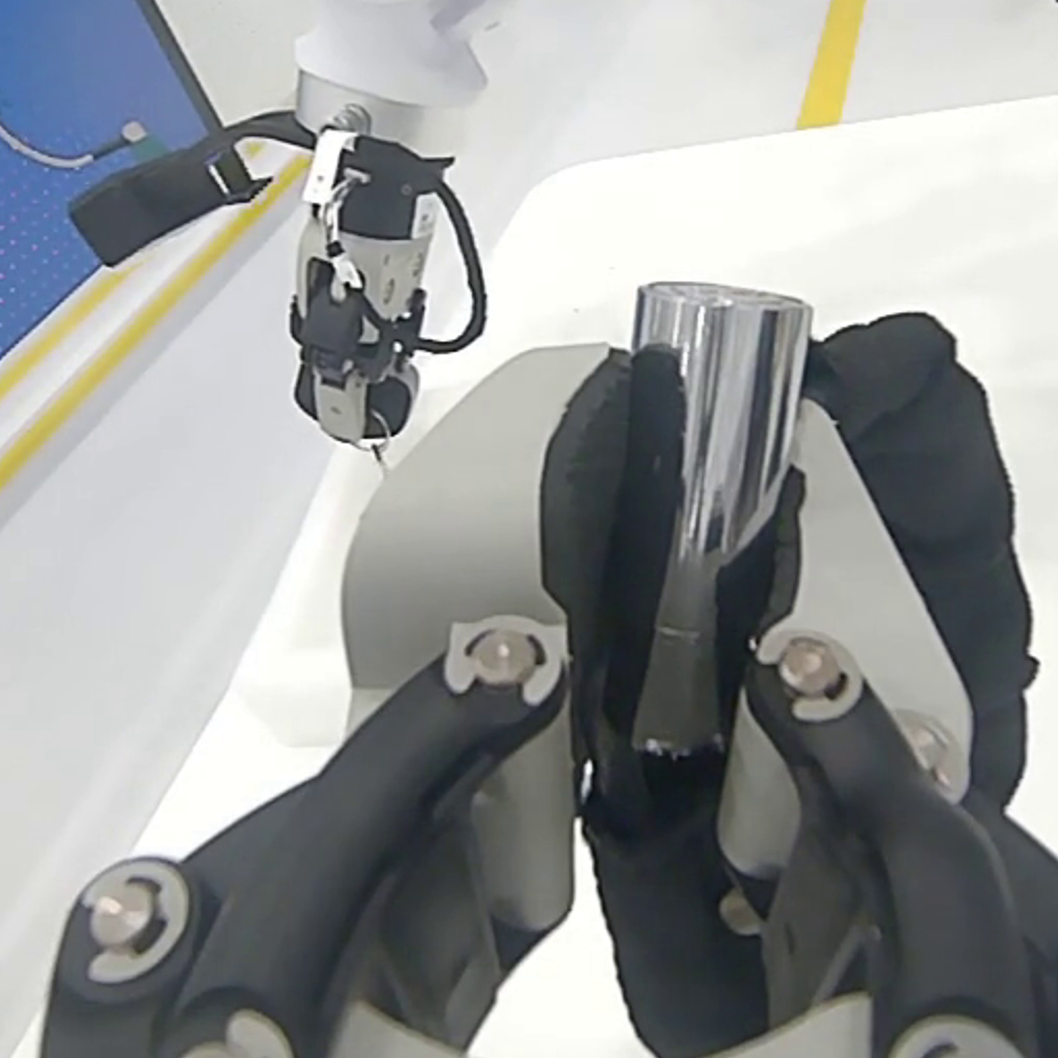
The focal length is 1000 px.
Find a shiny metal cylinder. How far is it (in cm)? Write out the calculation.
Pixel: (725, 350)
Opposite edges: (711, 747), (723, 285)
Size in pixels = √((723 − 711)² + (747 − 285)²) = 462 px
Physical size ≈ 5.1 cm
Depth = focal length × physical size / size in pixels = 1000 × 5.1 / 462 = 11.0 cm
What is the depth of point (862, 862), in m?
0.08
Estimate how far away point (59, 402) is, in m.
2.27
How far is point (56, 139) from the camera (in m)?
2.39
